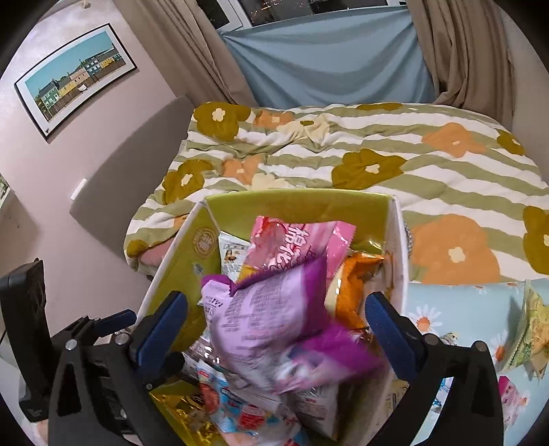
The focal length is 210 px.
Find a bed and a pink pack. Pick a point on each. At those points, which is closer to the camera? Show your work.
Bed: pixel (446, 165), depth ≈ 48.1 cm
Pink pack: pixel (295, 244), depth ≈ 20.0 cm
Compare the depths: 20.0 < 48.1
Closer: pink pack
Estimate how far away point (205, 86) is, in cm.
107.8
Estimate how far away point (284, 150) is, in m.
0.851
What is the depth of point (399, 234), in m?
0.154
